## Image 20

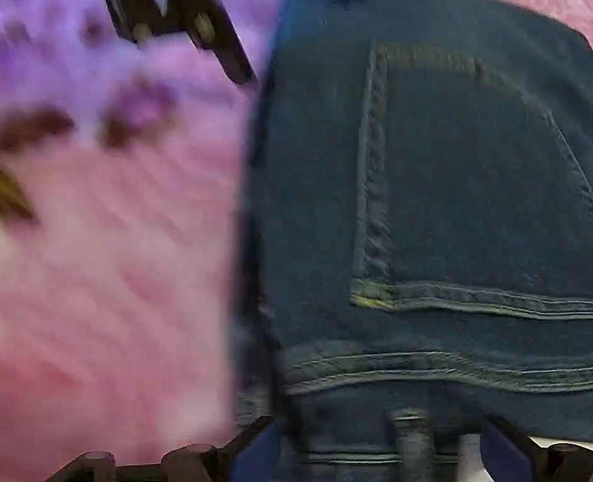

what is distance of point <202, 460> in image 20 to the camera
About 3.2 inches
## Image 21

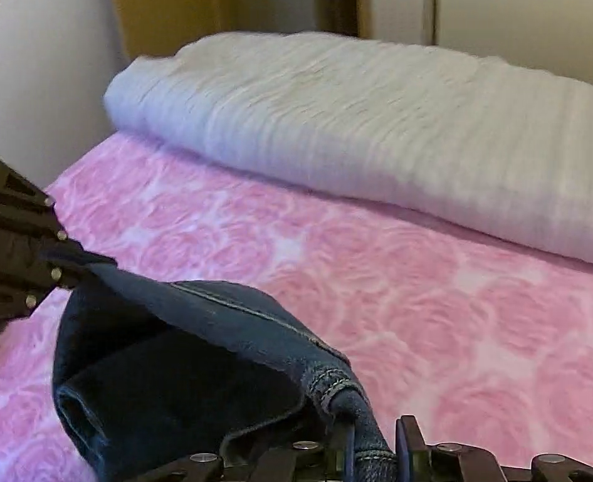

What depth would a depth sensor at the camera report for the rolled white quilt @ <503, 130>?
About 23.4 inches
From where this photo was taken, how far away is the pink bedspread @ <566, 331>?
About 17.1 inches
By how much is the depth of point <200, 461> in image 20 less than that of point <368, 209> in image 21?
21.2 inches
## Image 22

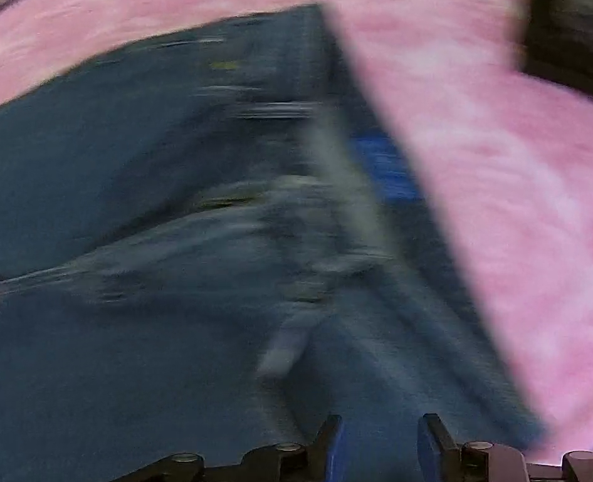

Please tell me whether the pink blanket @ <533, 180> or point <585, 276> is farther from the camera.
The pink blanket @ <533, 180>
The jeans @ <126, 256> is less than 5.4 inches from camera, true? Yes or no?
No
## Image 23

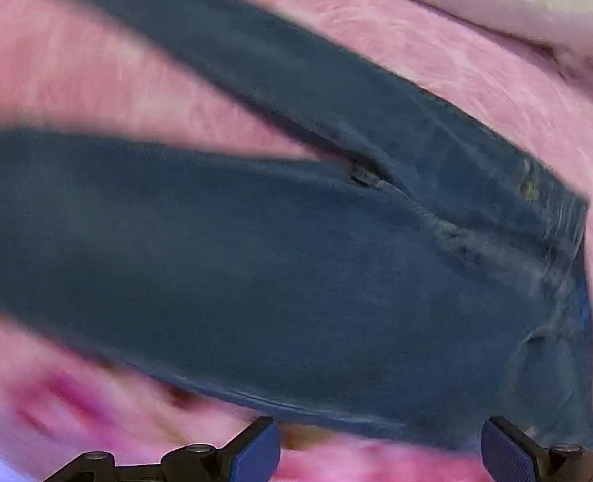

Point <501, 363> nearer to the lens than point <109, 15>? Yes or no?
Yes
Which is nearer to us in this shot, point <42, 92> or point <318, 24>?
Point <42, 92>
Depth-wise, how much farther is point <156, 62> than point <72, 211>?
About 5.0 inches
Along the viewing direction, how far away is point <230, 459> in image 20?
About 3.3 inches
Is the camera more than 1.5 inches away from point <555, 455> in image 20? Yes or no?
Yes
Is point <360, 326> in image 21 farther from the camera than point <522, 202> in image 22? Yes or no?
Yes
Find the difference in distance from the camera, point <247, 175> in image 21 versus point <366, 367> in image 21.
About 11.1 inches
